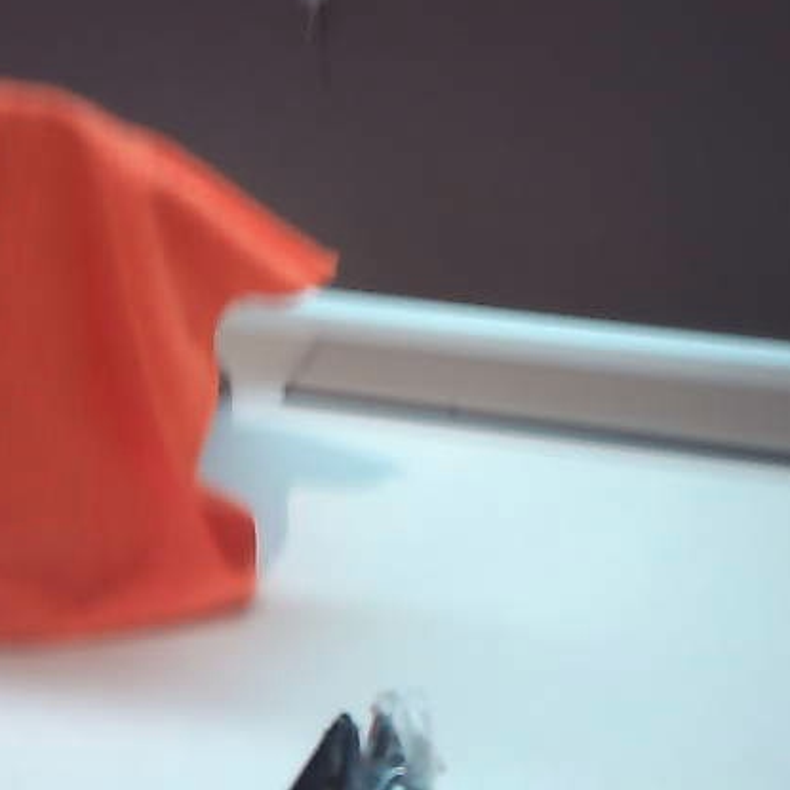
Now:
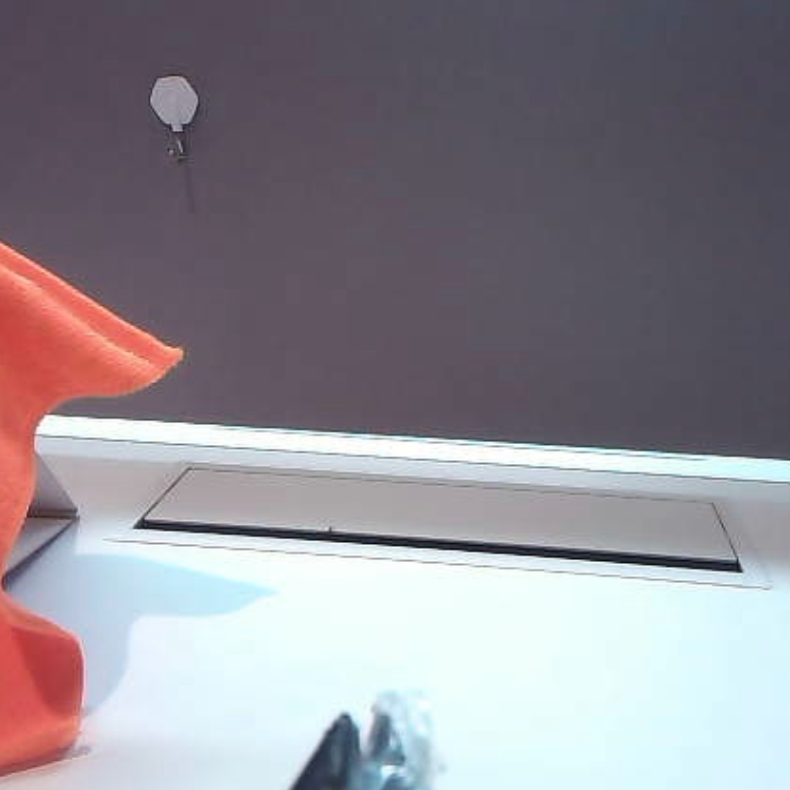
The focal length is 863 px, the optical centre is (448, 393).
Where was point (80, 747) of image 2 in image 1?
[256, 602]
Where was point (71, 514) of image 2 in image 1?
[227, 385]
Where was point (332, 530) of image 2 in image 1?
[457, 408]
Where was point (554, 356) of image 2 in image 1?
[677, 249]
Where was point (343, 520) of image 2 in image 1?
[466, 401]
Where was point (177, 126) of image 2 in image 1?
[314, 6]
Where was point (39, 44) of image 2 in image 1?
out of view
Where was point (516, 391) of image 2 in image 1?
[635, 280]
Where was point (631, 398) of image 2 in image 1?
[750, 292]
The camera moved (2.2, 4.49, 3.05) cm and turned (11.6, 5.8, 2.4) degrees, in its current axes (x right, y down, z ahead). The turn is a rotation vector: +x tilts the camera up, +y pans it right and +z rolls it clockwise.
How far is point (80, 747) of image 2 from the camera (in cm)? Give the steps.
Same point in image 1: (256, 602)
Lens distortion: small
Corrected for the turn = (256, 602) rotated by (-11.6, -5.8, -2.4) degrees = (157, 820)
Shift in x = 157 − 80 = 77 px
Pixels from centre = 157 − 448 = -291 px
Depth = (focal length × move right − pixels from centre × move ahead) ÷ shift = (863 × 2.2 − (-291) × 3.05) ÷ 77 = (1898.6 − (-887.55)) ÷ 77 = 2786.15 ÷ 77 = 36.2 cm
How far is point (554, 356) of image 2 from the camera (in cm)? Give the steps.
Same point in image 1: (677, 249)
Lens distortion: small
Corrected for the turn = (677, 249) rotated by (-11.6, -5.8, -2.4) degrees = (581, 419)
Shift in y = 419 − 356 = 63 px
Pixels from centre = 419 − 393 = 26 px
Depth = (focal length × move down − pixels from centre × move ahead) ÷ shift = (863 × 4.49 − 26 × 3.05) ÷ 63 = (3874.87 − 79.3) ÷ 63 = 3795.57 ÷ 63 = 60.2 cm
